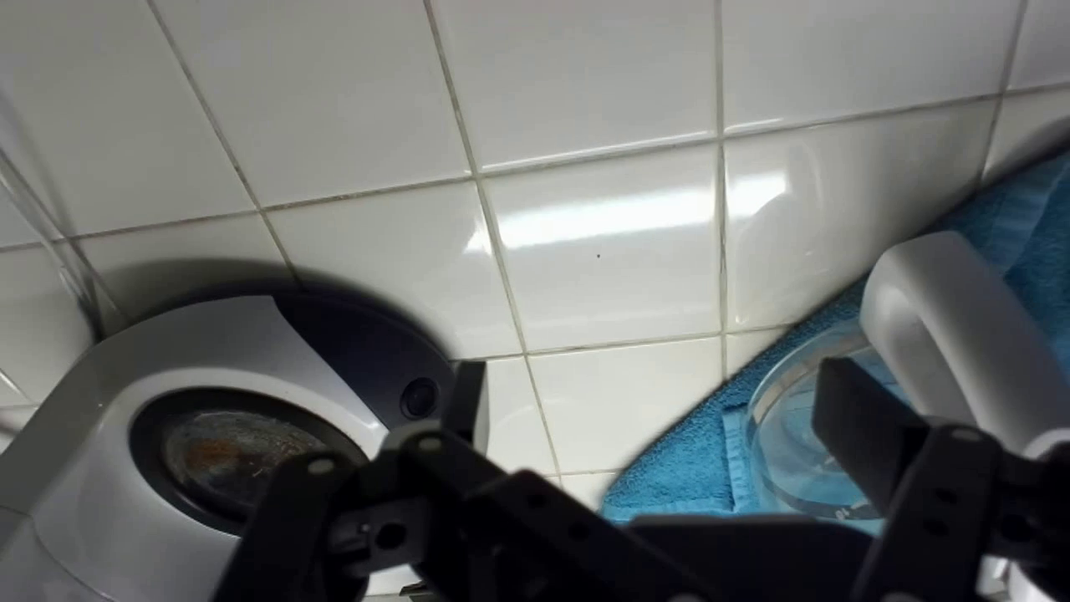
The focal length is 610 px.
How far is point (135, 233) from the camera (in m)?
0.322
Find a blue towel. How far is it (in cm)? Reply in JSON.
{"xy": [685, 477], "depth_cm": 39.3}
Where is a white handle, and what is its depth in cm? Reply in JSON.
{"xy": [949, 327], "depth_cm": 22.1}
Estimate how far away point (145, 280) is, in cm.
34.1
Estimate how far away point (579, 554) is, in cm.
8.1
